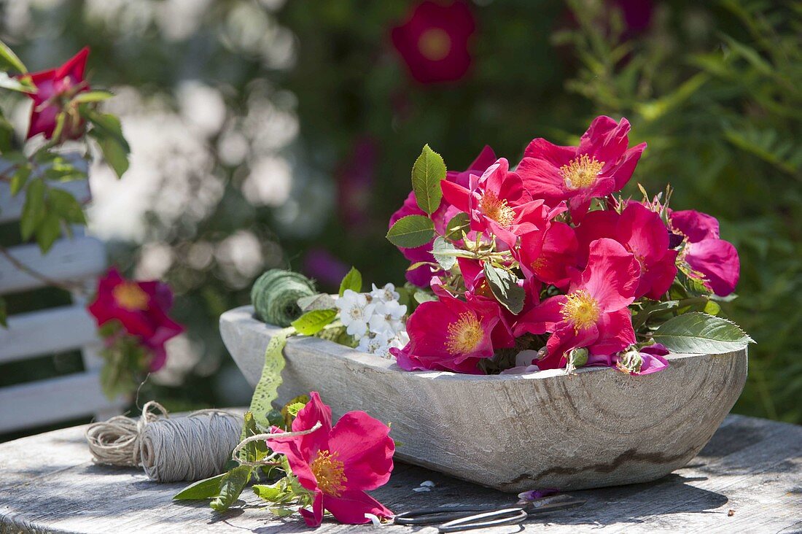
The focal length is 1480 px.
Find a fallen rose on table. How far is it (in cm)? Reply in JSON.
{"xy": [308, 465], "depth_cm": 83.8}
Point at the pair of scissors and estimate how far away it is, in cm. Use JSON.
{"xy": [485, 515], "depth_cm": 83.4}
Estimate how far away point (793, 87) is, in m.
1.286
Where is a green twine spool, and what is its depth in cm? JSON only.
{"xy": [280, 296], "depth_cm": 101.4}
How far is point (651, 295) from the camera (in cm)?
87.6
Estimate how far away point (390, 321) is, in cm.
95.6
